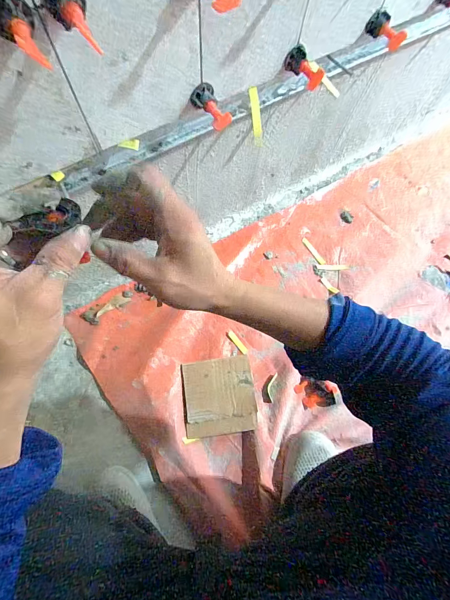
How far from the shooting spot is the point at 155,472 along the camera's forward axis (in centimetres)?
60.3

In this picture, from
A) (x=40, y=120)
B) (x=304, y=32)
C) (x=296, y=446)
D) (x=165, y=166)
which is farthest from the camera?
(x=296, y=446)

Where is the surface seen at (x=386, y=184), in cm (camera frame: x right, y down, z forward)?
(45.5, -32.5, 87.0)

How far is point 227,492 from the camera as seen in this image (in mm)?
602

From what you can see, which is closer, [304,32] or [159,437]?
[304,32]

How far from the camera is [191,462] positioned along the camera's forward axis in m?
0.61

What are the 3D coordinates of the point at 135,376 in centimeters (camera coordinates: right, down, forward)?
(-18.8, 16.2, 64.9)

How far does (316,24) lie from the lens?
0.41m

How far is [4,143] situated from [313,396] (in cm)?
65.9

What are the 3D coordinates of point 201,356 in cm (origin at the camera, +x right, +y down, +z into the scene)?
(-5.1, 12.3, 67.8)

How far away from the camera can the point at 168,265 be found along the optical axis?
0.23 meters

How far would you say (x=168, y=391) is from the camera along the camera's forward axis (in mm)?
640

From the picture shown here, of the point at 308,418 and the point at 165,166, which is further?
the point at 308,418

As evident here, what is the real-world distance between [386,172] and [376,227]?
196mm

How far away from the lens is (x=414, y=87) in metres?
0.75

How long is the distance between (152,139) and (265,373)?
489 mm

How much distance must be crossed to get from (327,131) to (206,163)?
0.33 meters

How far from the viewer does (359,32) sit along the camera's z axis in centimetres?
46.3

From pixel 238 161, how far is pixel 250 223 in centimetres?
21.9

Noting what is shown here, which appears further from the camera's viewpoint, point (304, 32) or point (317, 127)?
point (317, 127)

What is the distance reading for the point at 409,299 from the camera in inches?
29.54

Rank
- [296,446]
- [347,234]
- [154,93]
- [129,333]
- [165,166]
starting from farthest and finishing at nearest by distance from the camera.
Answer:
[347,234]
[129,333]
[296,446]
[165,166]
[154,93]

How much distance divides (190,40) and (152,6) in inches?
2.21
